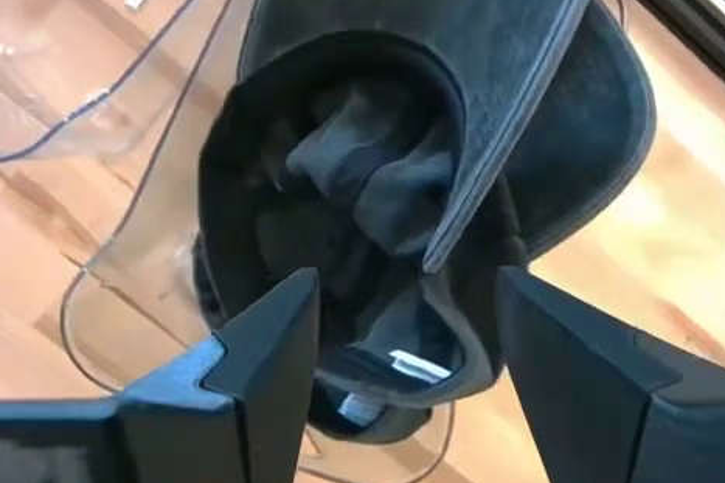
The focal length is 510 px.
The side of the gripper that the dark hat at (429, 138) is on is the right.
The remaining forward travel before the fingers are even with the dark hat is 15.0 centimeters.
